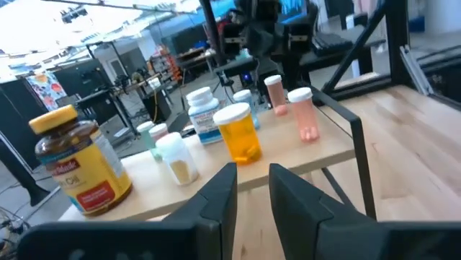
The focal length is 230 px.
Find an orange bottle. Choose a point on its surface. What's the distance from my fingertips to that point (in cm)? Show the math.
Where the fingertips would meet: pixel (254, 173), depth: about 11.0 cm
Orange bottle: pixel (241, 137), depth: about 29.8 cm
Ahead = object depth - fingertip depth = 29.8 - 11.0 = 18.8 cm
Right of the fingertips: about 0.1 cm
Down from the fingertips: about -1.2 cm
Total distance = sqrt(ahead^2 + right^2 + down^2) = sqrt(18.8^2 + 0.1^2 + (-1.2)^2) = 18.8 cm
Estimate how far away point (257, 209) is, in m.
0.48
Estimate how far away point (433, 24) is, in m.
3.14
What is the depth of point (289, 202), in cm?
8.1
